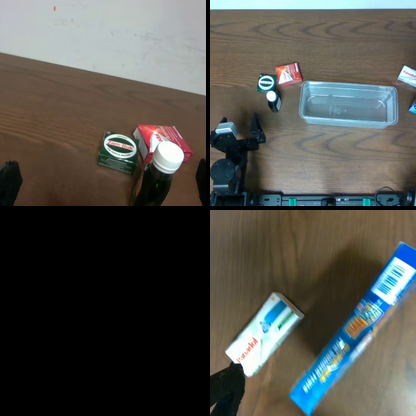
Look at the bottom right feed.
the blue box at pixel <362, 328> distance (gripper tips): 6.6 cm
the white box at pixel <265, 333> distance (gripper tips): 19.2 cm
